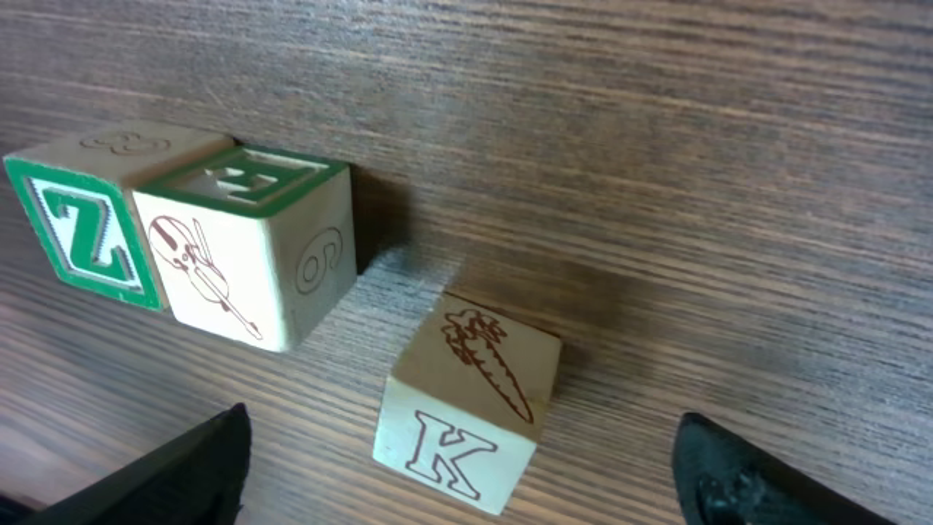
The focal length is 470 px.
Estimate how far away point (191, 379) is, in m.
0.166
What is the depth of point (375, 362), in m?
0.130
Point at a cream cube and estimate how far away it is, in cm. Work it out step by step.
Position in the image: (471, 379)
Edge pixels: (430, 485), (503, 316)
Span in pixels = sqrt((503 - 430)^2 + (485 - 316)^2) = 184 px
Physical span: about 3.9 cm
Depth = focal length * physical span / span in pixels = 470 * 3.9 / 184 = 10.0 cm
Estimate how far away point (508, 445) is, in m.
0.085
